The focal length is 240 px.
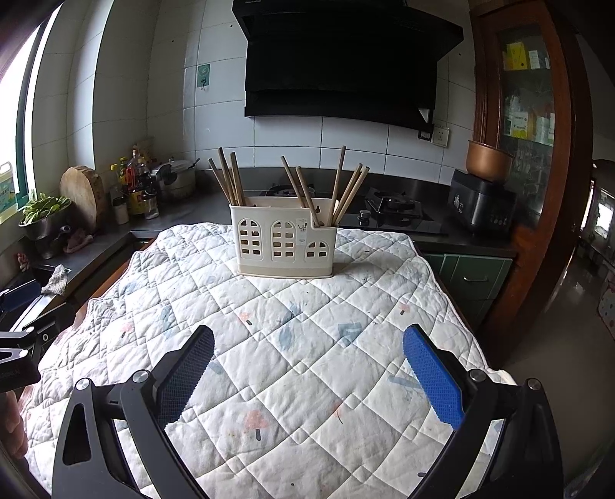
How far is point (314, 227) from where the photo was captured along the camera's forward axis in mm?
413

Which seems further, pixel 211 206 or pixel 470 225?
pixel 211 206

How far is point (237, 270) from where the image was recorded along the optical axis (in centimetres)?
48.2

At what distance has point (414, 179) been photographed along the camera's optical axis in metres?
1.094

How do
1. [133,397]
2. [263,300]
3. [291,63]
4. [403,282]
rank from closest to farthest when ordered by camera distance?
[133,397], [263,300], [403,282], [291,63]

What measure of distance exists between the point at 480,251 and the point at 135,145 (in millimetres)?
1661

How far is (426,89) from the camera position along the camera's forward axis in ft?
2.593

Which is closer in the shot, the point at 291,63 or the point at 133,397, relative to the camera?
the point at 133,397

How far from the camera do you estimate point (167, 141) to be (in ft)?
3.363

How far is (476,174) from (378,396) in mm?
944

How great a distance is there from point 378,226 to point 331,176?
0.454m

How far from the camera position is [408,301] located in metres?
0.412

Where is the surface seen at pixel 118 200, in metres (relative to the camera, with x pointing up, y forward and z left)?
(0.256, 0.733, 0.783)

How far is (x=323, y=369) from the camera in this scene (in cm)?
28.7

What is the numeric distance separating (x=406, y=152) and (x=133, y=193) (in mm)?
1298

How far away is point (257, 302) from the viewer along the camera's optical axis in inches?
15.59

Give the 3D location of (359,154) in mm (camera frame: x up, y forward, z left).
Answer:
(532, 1073, -266)

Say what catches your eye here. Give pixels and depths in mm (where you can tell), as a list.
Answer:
- gas hob (388, 209): 893 mm
- quilted white cloth (269, 346): 317 mm
- pot (177, 182): 943 mm
- wooden cabinet (531, 115)
- black appliance (482, 207): 711 mm
- cream plastic utensil holder (283, 242): 427 mm
